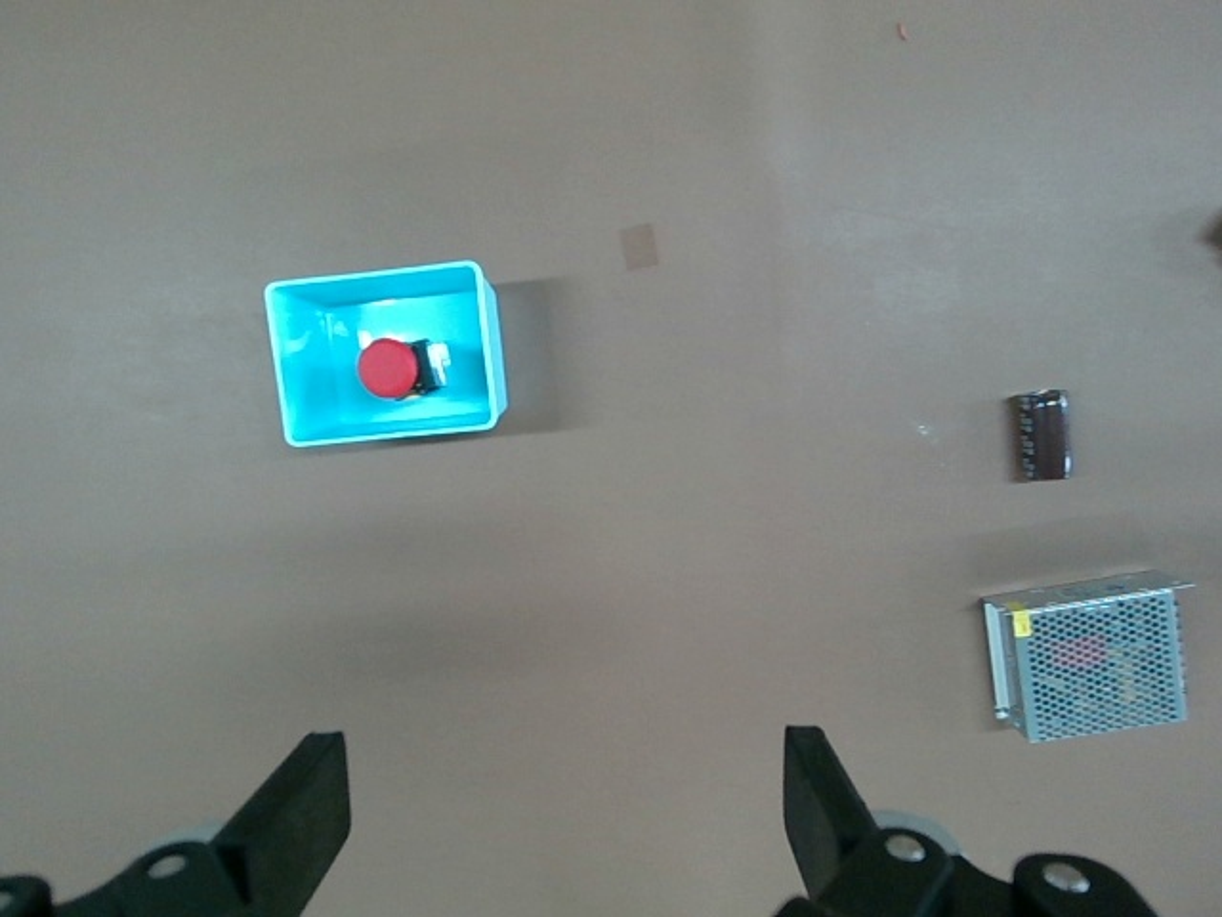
Q1. What's the minimum gripper opening that fits around the red cap?
A1. 3.9 centimetres.

Q2. Guess how far the red cap is from the lens.
A2. 47.2 centimetres.

